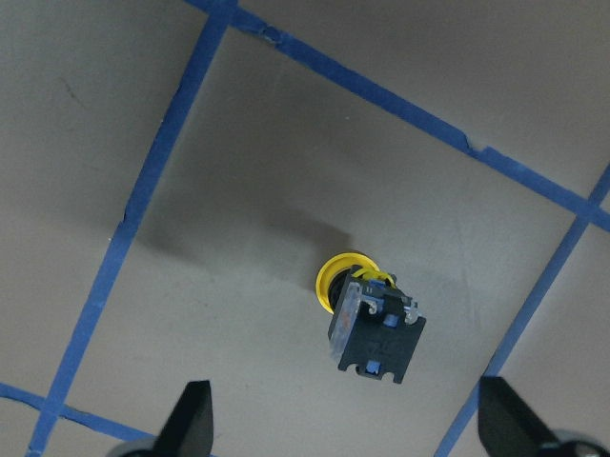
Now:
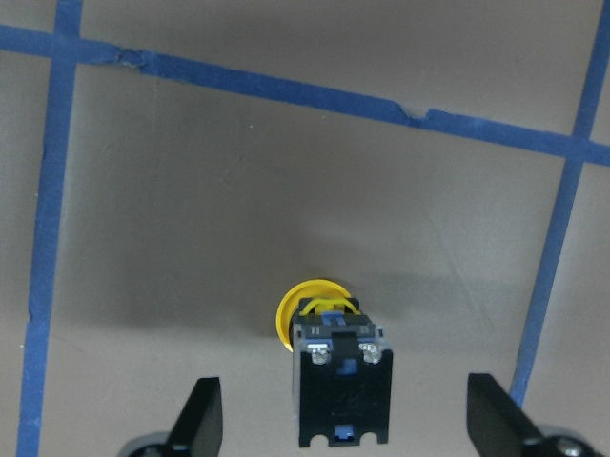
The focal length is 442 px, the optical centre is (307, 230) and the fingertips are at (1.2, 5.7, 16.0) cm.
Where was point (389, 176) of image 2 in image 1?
[439, 189]
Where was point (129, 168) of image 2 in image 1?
[240, 122]
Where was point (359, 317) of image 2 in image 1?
[397, 290]
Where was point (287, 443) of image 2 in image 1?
[295, 374]
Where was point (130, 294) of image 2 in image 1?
[208, 223]
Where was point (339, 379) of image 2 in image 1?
[382, 328]
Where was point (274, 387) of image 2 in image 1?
[297, 330]
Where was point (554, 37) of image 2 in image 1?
[598, 119]
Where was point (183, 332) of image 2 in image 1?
[240, 266]
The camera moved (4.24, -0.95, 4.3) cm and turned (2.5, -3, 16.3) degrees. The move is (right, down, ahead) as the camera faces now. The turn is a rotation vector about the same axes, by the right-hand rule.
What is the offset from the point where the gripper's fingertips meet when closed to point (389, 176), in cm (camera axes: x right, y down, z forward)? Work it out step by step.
In image 1: (439, 189)
Lens distortion: small
Corrected for the turn = (439, 189) rotated by (-2.5, 3, -16.3) degrees = (449, 169)
Parallax in x = 449 - 389 = 60 px
Pixels from centre = 449 - 307 = 142 px
Depth = (focal length × move right - pixels from centre × move ahead) / parallax = (442 × 4.24 - 142 × 4.3) / 60 = (1874.08 - 610.6) / 60 = 1263.48 / 60 = 21.1 cm
Right of the camera = (x - centre x) × depth / focal length = (389 - 307) × 21.1 / 442 = 3.9 cm
Down from the camera = (y - centre y) × depth / focal length = (176 - 230) × 21.1 / 442 = -2.6 cm
Offset = (right, down, depth) - fingertips = (3.9, -2.6, 21.1) - (1.2, 5.7, 16.0) = (2.7, -8.3, 5.1) cm
Between the fingers? no
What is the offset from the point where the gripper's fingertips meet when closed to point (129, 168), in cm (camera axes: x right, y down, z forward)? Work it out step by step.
In image 1: (240, 122)
Lens distortion: small
Corrected for the turn = (240, 122) rotated by (-2.5, 3, -16.3) degrees = (239, 162)
Parallax in x = 239 - 129 = 110 px
Pixels from centre = 239 - 307 = -68 px
Depth = (focal length × move right - pixels from centre × move ahead) / parallax = (442 × 4.24 - (-68) × 4.3) / 110 = (1874.08 - (-292.4)) / 110 = 2166.48 / 110 = 19.7 cm
Right of the camera = (x - centre x) × depth / focal length = (129 - 307) × 19.7 / 442 = -7.9 cm
Down from the camera = (y - centre y) × depth / focal length = (168 - 230) × 19.7 / 442 = -2.8 cm
Offset = (right, down, depth) - fingertips = (-7.9, -2.8, 19.7) - (1.2, 5.7, 16.0) = (-9.1, -8.5, 3.7) cm
Between the fingers? no
